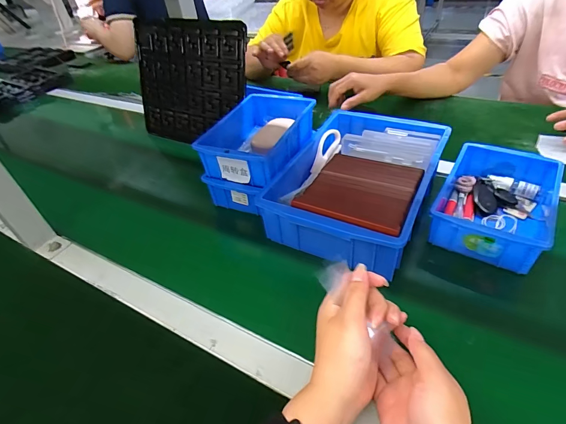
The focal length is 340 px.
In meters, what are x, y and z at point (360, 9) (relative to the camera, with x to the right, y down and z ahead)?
(0.222, -0.578, 0.958)

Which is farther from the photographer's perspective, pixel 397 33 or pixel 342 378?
pixel 397 33

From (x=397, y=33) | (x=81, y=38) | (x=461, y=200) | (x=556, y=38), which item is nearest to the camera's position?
(x=461, y=200)

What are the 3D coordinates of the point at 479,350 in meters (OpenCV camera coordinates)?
(0.235, 0.166, 0.402)

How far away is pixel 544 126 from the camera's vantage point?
26.96 inches

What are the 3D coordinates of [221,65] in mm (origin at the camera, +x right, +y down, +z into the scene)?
(-125, -297, 681)

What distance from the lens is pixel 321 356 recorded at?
0.986 feet

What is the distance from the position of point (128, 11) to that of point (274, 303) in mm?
1379

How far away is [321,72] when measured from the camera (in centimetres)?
82.5

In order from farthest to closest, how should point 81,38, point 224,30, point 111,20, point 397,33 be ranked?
point 81,38 → point 111,20 → point 397,33 → point 224,30

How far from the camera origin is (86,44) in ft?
6.002

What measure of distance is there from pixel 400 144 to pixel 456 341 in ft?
0.961

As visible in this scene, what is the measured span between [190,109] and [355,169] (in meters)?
0.438

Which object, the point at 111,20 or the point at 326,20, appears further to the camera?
the point at 111,20

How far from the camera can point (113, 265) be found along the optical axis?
19.13 inches

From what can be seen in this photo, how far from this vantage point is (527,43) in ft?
2.608

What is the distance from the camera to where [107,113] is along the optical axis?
2021 mm

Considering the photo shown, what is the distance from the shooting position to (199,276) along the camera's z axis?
2.110 feet

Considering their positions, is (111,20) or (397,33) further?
(111,20)

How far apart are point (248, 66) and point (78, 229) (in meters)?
0.646

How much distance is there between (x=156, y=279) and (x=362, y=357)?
16.89 inches

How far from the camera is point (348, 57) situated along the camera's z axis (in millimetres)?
856

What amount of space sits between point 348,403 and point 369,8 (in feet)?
3.254
